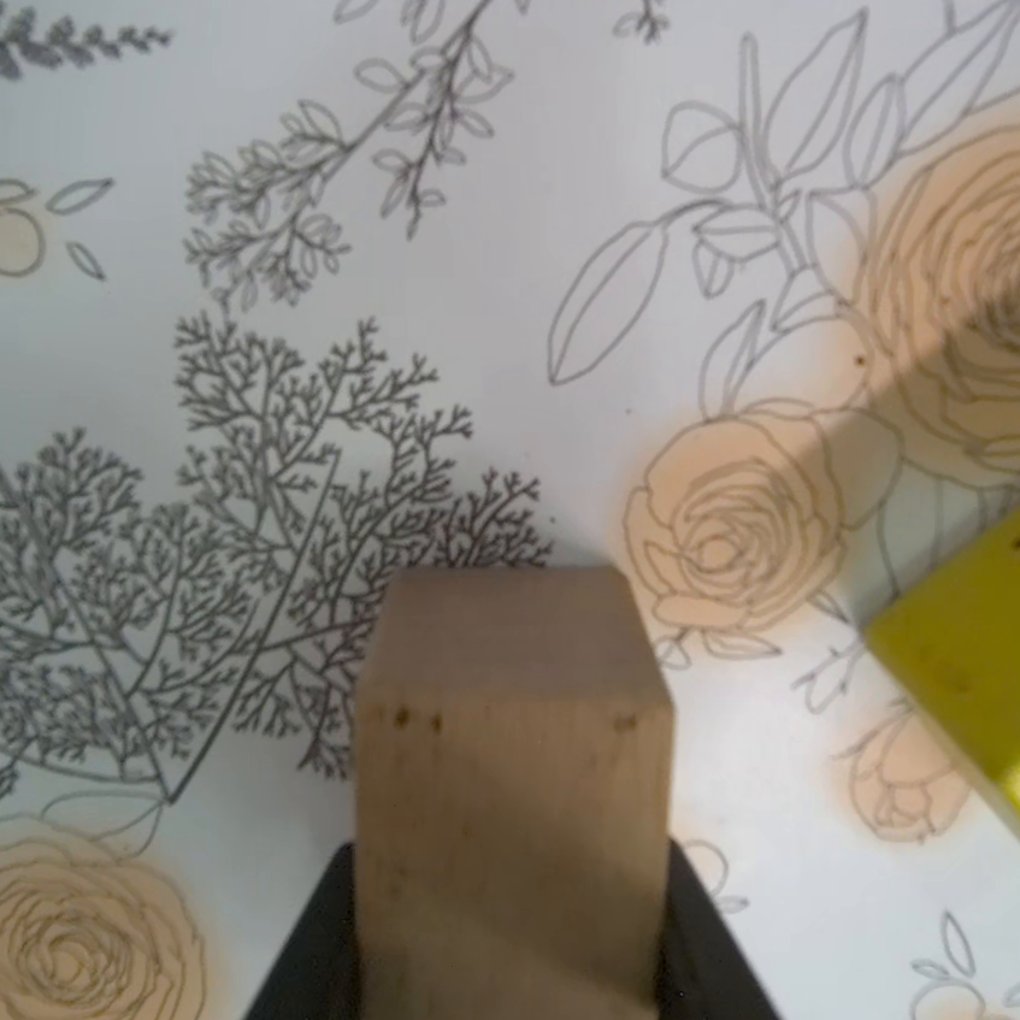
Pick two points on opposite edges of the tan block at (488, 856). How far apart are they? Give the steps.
Physical size: about 2.8 cm
Edge pixels: (355, 856), (666, 856)
Size in the image = 666 - 355 = 311 px
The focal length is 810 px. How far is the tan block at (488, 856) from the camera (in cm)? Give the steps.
Depth = focal length * physical size / size in the image = 810 * 2.8 / 311 = 7.3 cm
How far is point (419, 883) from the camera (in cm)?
7.4
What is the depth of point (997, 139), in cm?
9.1
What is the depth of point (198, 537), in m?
0.099
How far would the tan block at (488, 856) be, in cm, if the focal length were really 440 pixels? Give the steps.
Depth = focal length * physical size / size in the image = 440 * 2.8 / 311 = 4.0 cm
